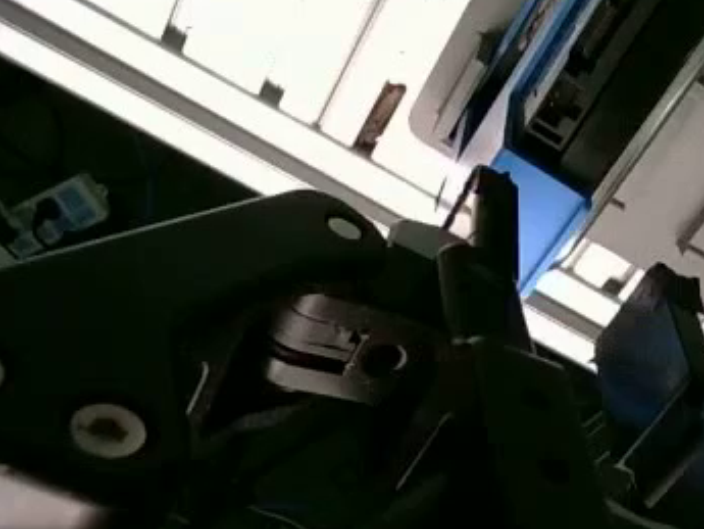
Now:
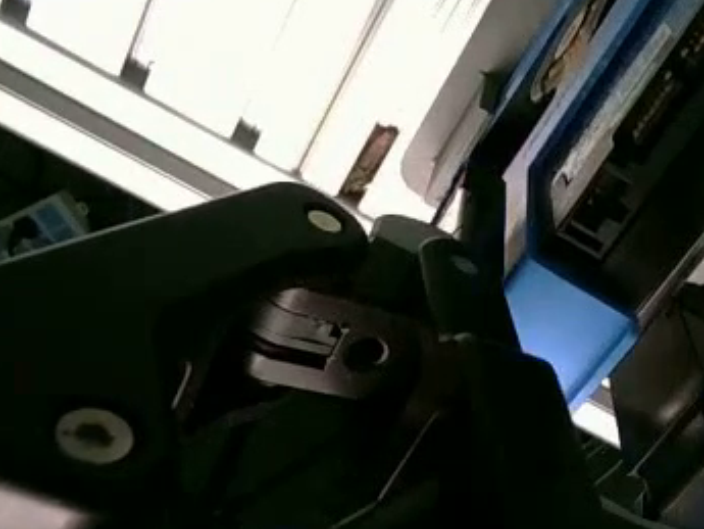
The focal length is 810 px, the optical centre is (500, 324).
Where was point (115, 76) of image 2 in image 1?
[157, 40]
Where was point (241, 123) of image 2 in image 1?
[267, 82]
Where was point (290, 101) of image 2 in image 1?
[310, 59]
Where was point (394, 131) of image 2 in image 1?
[403, 88]
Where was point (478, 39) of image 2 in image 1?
[476, 3]
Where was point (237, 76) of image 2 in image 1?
[264, 38]
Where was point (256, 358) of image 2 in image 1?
moved
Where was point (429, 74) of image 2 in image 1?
[433, 35]
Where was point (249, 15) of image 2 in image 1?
out of view
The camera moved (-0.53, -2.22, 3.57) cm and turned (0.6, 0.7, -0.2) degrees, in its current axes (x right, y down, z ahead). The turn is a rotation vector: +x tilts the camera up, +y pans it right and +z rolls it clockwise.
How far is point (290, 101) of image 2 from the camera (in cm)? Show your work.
Same point in image 1: (310, 59)
Lens distortion: small
Corrected for the turn = (310, 59) rotated by (-0.6, -0.7, 0.2) degrees = (301, 67)
Disparity in y = 67 - 101 = -34 px
Pixels from centre = 67 - 324 = -257 px
Depth = (focal length * move down - pixels from centre * move ahead) / disparity = (810 * (-2.22) - (-257) * 3.57) / (-34) = (-1798.2 - (-917.49)) / (-34) = -880.71 / (-34) = 25.9 cm
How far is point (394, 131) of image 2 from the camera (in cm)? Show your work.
Same point in image 1: (403, 88)
Lens distortion: small
Corrected for the turn = (403, 88) rotated by (-0.6, -0.7, 0.2) degrees = (394, 96)
Disparity in y = 96 - 131 = -35 px
Pixels from centre = 96 - 324 = -228 px
Depth = (focal length * move down - pixels from centre * move ahead) / disparity = (810 * (-2.22) - (-228) * 3.57) / (-35) = (-1798.2 - (-813.96)) / (-35) = -984.24 / (-35) = 28.1 cm
